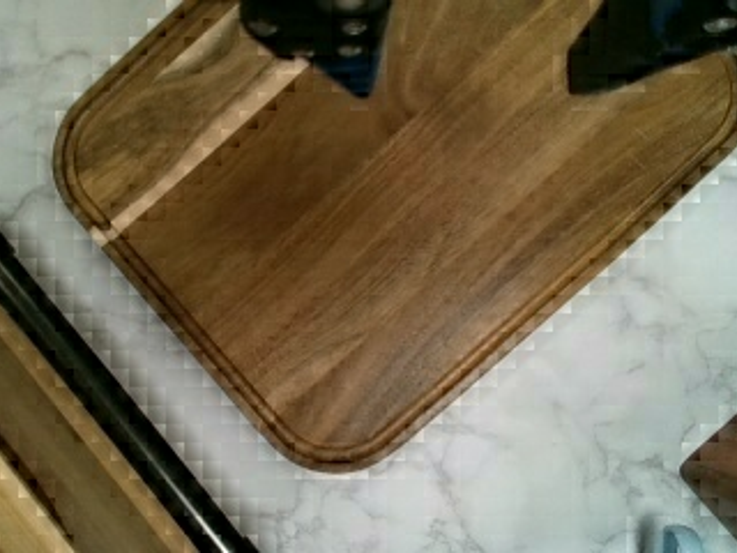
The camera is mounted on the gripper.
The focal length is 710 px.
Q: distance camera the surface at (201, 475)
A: 456 millimetres
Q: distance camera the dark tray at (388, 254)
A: 450 millimetres
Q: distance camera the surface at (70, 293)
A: 468 millimetres
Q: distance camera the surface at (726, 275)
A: 462 millimetres
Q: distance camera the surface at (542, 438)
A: 454 millimetres
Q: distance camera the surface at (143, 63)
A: 470 millimetres
